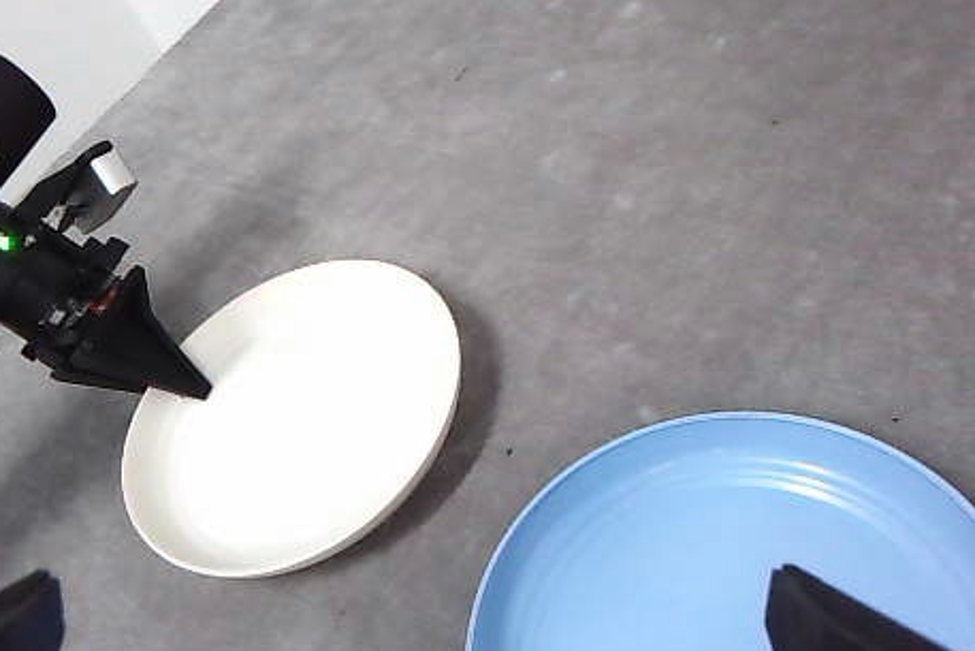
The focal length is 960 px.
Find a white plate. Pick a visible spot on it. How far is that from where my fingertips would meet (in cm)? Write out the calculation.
Where the fingertips would meet: pixel (421, 599), depth ≈ 12.3 cm
White plate: pixel (252, 479), depth ≈ 50.0 cm
Ahead = object depth − fingertip depth = 50.0 − 12.3 = 37.7 cm
Right of the fingertips ≈ -8.5 cm
Down from the fingertips ≈ 2.8 cm
Distance = √(ahead² + right² + down²) = √(37.7² + (-8.5)² + 2.8²) = 38.7 cm
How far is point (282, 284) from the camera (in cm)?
55.8
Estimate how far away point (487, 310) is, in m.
0.519
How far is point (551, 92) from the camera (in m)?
0.609
